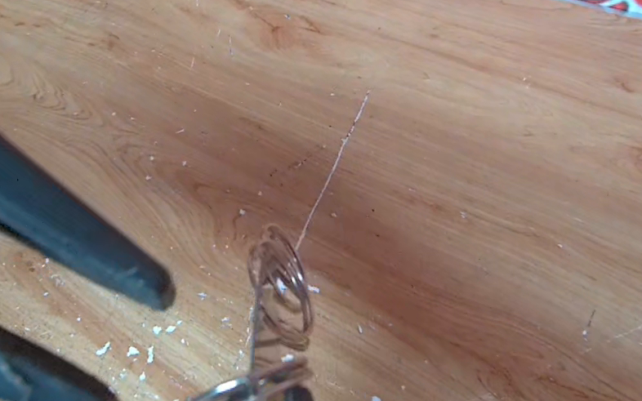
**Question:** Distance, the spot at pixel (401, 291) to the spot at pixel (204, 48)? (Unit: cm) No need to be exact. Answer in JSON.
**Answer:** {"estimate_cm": 28}

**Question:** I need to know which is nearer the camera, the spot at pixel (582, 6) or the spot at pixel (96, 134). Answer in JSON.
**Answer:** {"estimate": "spot at pixel (96, 134)"}

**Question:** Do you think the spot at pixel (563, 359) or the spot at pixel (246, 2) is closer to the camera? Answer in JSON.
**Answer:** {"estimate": "spot at pixel (563, 359)"}

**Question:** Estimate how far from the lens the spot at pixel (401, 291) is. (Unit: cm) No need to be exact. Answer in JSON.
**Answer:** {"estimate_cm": 35}

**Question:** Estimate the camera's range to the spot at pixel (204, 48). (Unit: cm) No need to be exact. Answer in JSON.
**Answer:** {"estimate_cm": 49}

